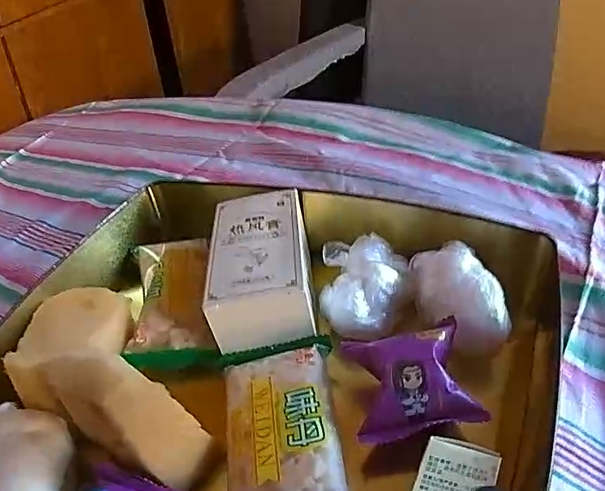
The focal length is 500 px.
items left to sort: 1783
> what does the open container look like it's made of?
shiny gold-coloured metal
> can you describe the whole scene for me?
a shiny gold tray sits on a pink, white and green striped tablecloth. inside are wrapped snacks, a tall white box with chinese writing, a purple packet with a cartoon figure, some clear plastic-wrapped bundles and pale yellow chunks. behind it there's an orange-brown surface on the left and a grey panel on the right.
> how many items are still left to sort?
there are 1783 items left to sort.
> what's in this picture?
a gold tray holding packaged snacks, white boxes, plastic-wrapped bundles and some pale yellow chunks, sitting on a striped cloth.
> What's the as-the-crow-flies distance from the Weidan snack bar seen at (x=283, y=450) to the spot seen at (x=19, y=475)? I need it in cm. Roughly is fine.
12 centimeters
